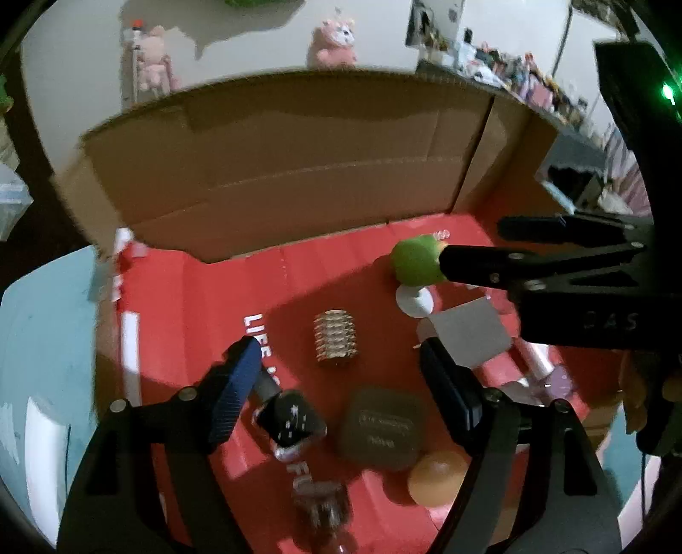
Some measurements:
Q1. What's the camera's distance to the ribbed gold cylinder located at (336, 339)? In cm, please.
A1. The depth of the ribbed gold cylinder located at (336, 339) is 14.9 centimetres.

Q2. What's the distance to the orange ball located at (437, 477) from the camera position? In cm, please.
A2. The camera is separated from the orange ball located at (437, 477) by 10.6 centimetres.

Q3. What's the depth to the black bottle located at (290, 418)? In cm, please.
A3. In this image, the depth of the black bottle located at (290, 418) is roughly 12.3 centimetres.

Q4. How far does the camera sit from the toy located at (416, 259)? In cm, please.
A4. The z-distance from the camera to the toy located at (416, 259) is 17.8 centimetres.

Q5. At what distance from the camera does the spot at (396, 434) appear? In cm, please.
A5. The z-distance from the camera to the spot at (396, 434) is 12.1 centimetres.

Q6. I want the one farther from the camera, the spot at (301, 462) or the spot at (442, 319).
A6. Of the spot at (301, 462) and the spot at (442, 319), the one sitting further away is the spot at (442, 319).

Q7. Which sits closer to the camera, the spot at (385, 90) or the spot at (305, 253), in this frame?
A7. Weighing the spot at (385, 90) against the spot at (305, 253) for camera distance, the nearer is the spot at (385, 90).

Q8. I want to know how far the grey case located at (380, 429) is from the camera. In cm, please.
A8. Looking through the camera, the grey case located at (380, 429) is about 12.3 centimetres away.

